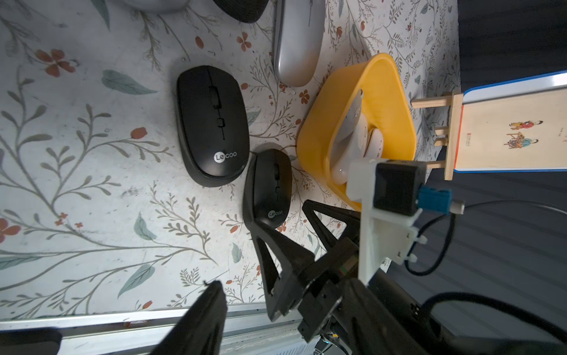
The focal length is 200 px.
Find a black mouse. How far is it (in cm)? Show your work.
Location: (211, 110)
Opposite edges: (178, 130), (246, 121)
Size in the image = √((246 - 178)² + (130 - 121)²) = 69 px
Real size ≈ 5.6 cm
Distance from the camera = focal length × real size / size in the image = 200 × 5.6 / 69 = 16.2 cm
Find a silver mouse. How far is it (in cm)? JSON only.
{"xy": [300, 15], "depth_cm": 18.6}
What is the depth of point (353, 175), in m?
0.147
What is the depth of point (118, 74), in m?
0.137
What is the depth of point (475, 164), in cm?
45.4
